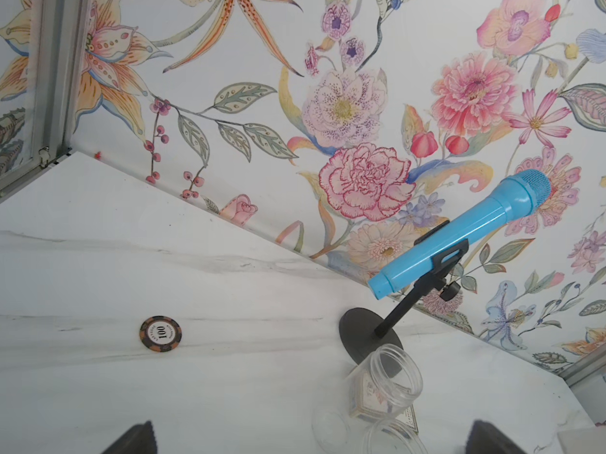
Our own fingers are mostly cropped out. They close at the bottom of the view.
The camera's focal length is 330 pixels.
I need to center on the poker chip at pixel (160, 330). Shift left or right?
Looks like left.
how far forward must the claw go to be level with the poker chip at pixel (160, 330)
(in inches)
The poker chip at pixel (160, 330): 8.1in.
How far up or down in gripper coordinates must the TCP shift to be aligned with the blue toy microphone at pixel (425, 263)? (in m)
Go 0.084m down.
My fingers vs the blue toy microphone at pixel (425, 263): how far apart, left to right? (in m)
0.128m right.
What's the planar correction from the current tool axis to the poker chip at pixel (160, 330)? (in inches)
Move the gripper 6.2in left and 5.0in down.
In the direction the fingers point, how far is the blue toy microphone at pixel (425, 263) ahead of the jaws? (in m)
0.264m.
